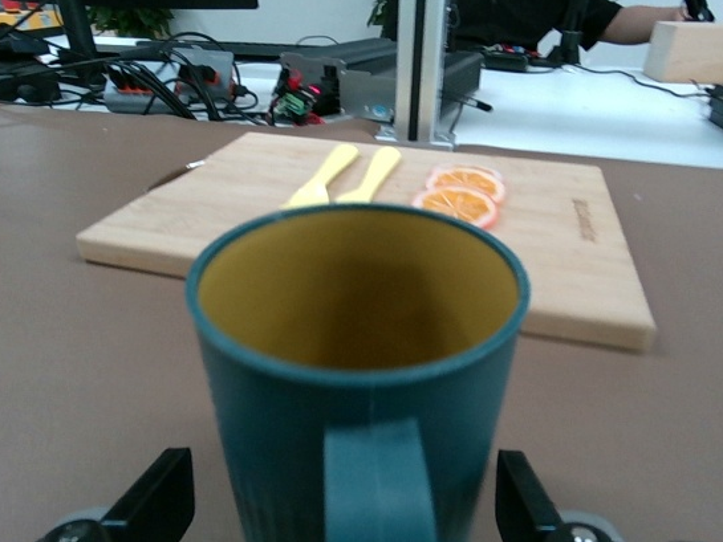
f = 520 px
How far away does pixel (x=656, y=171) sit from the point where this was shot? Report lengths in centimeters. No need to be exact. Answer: 48 cm
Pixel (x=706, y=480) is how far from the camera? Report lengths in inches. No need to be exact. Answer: 7 in
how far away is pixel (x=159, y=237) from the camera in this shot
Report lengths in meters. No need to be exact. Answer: 0.32 m
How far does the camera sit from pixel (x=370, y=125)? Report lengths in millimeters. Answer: 551 mm
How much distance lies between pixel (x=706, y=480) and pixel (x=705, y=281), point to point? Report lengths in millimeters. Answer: 163 mm
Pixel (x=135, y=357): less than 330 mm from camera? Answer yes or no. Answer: yes
